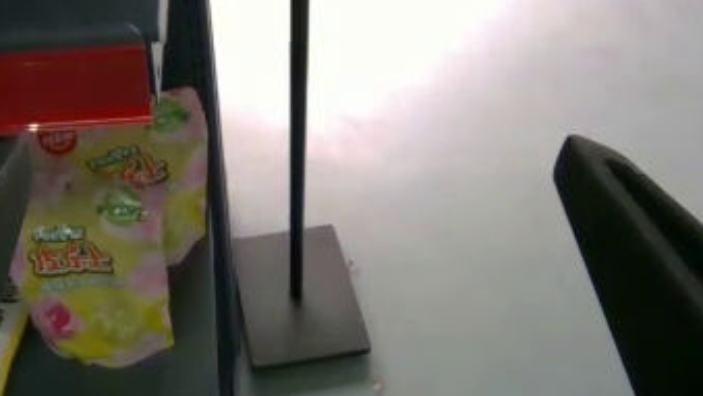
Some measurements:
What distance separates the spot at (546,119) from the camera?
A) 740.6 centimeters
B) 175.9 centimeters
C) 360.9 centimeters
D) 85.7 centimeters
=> B
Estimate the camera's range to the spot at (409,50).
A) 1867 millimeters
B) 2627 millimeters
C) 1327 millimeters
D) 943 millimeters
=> A
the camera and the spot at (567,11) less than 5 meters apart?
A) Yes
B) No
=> A
